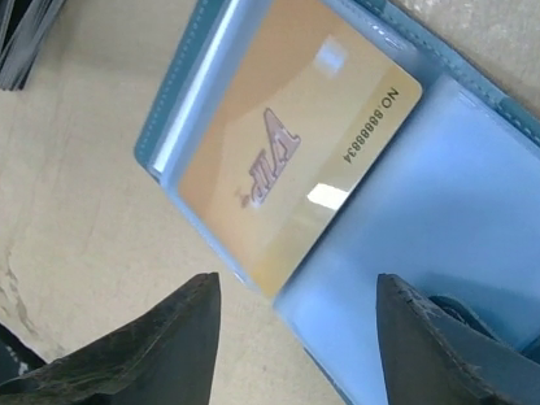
Can you tell how far the point at (98, 127) is from the camera? Give it in cm.

25

Which is closer: the point at (129, 361), the point at (535, 348)?

point at (129, 361)

Estimate the distance between the camera and the point at (133, 323). Give it in cm.

10

Could you work out the distance between the point at (323, 231) and the point at (440, 248)? Give it in cm.

4

Which one is closer up, the point at (440, 248) or the point at (166, 164)?

point at (440, 248)

is the point at (323, 231) closer than 30 cm to the camera

yes

